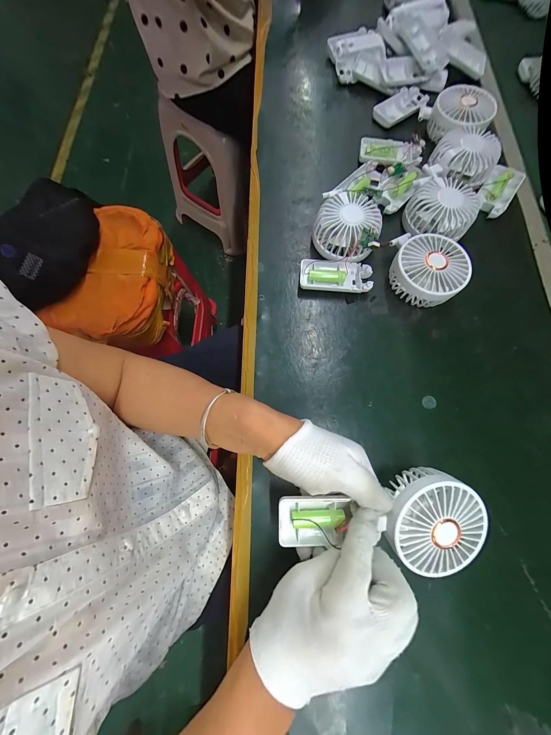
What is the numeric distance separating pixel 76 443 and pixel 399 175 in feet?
1.710

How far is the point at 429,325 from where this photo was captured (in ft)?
1.084

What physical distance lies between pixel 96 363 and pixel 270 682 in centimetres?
31.0

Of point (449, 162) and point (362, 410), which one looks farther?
point (449, 162)

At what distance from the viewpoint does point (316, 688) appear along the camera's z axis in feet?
0.580

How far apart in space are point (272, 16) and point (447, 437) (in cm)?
86.5

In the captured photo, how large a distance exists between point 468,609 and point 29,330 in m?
0.473

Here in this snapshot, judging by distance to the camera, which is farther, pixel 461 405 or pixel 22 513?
pixel 461 405

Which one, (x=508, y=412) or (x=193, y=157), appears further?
(x=193, y=157)

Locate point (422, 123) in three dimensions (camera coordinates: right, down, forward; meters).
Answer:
(0.242, -0.402, 0.417)

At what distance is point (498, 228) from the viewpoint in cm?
37.2

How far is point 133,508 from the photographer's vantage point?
0.267 m

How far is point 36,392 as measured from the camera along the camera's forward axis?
0.186 m

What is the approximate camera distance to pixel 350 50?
0.468m

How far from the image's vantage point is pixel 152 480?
291 mm

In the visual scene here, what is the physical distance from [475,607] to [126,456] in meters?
0.389

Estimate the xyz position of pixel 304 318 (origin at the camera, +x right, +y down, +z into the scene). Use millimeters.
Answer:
(39, -65, 336)

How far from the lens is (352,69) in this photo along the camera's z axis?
0.453 m

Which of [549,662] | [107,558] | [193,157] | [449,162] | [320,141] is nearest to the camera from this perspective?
[107,558]

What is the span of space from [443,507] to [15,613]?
0.993 feet

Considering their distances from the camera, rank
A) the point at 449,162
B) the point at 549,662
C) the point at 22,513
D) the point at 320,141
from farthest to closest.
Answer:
1. the point at 320,141
2. the point at 449,162
3. the point at 549,662
4. the point at 22,513

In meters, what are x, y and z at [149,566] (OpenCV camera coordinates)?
(-0.121, 0.191, 0.242)

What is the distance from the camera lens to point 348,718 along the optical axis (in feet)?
0.742
